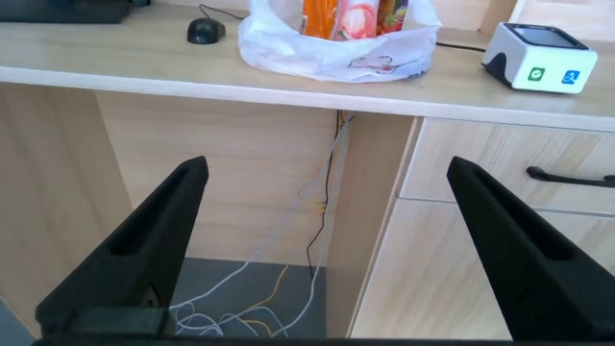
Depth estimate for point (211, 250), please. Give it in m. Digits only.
1.287
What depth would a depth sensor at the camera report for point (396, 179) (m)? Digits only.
0.457
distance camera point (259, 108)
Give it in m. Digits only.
0.885
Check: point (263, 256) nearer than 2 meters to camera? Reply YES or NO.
YES.
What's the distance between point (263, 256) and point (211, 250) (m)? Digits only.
0.214
